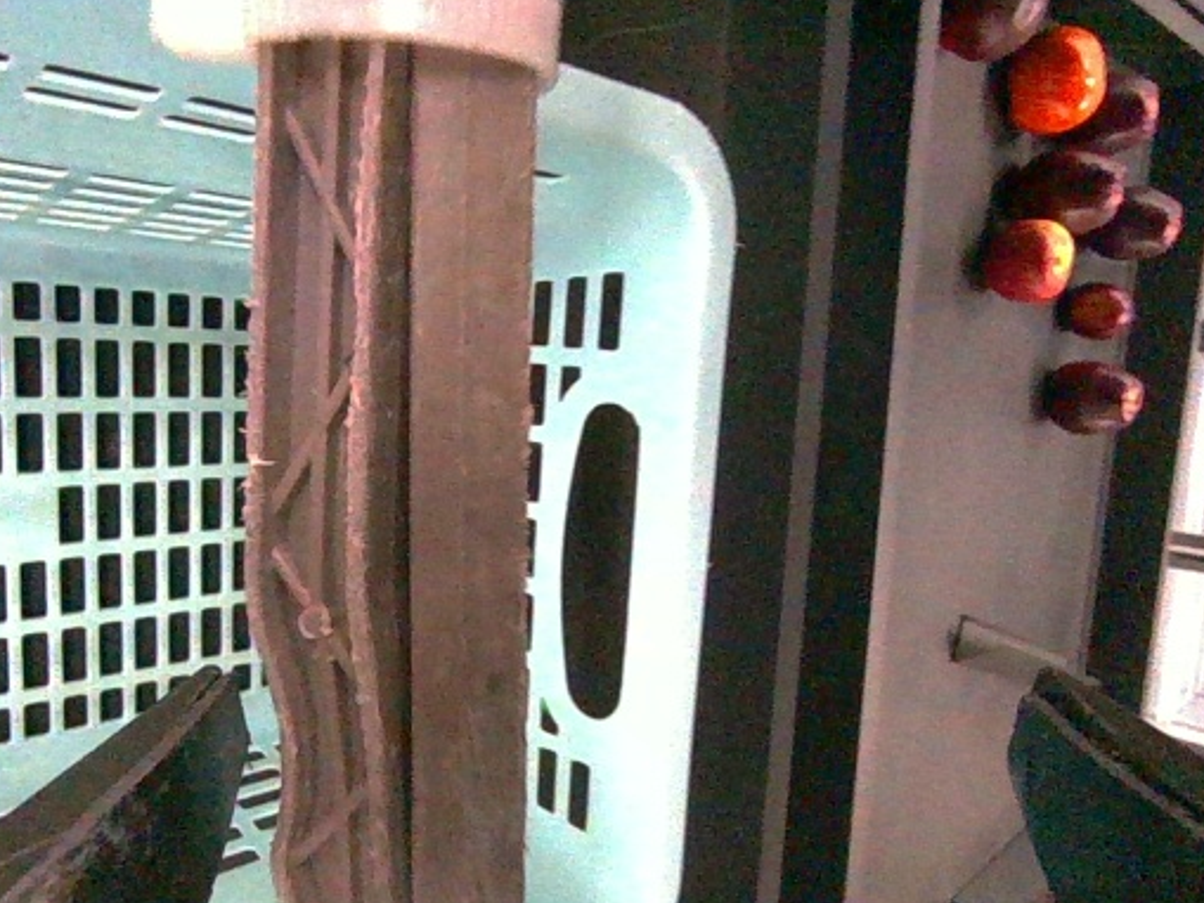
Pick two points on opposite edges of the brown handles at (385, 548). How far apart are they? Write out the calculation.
Real size ≈ 2.8 cm
Endpoints: (246, 546), (523, 550)
Size in the image = √((523 - 246)² + (550 - 546)²) = 277 px
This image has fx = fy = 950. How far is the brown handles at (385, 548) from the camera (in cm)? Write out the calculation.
Distance from the camera = focal length × real size / size in the image = 950 × 2.8 / 277 = 9.6 cm
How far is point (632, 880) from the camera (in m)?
0.320
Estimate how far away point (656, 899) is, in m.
0.318
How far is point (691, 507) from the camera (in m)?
0.300
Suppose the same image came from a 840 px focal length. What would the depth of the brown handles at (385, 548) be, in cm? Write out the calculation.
Distance from the camera = focal length × real size / size in the image = 840 × 2.8 / 277 = 8.5 cm
